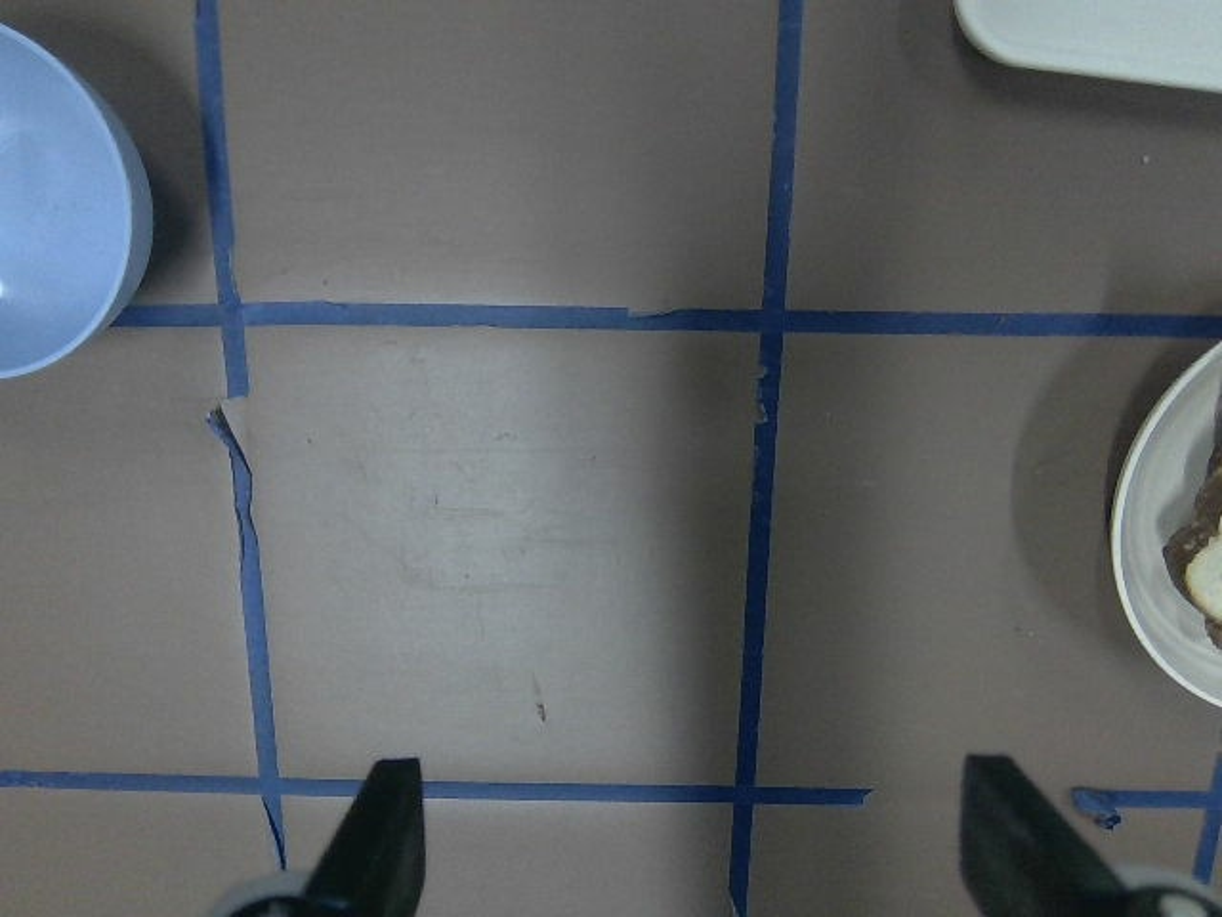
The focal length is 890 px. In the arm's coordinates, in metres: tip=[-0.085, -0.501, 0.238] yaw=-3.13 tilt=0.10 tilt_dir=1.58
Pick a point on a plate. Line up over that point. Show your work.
Plate: pixel (1169, 457)
Spot straight below the gripper: (646, 467)
Gap right in the picture ≈ 0.238 m
Gap up in the picture ≈ 0.002 m
Picture right, in the arm's axes = (cos(yaw), sin(yaw)) = (cos(-3.13), sin(-3.13)) = (-1.000, -0.012)
Picture up, in the arm's axes = (-sin(yaw), cos(yaw)) = (0.012, -1.000)
Move = gap right × picture right + gap up × picture up = 0.238 × (-1.000, -0.012) + 0.002 × (0.012, -1.000) = (-0.238, -0.005) m
Goal = tip + move = (-0.085, -0.501) + (-0.238, -0.005) = (-0.323, -0.506) m
Length of the move = √((-0.238)² + (-0.005)²) = 0.238 m
Lined up already (within 0.02 m)? 0.238 ≥ 0.02, so no
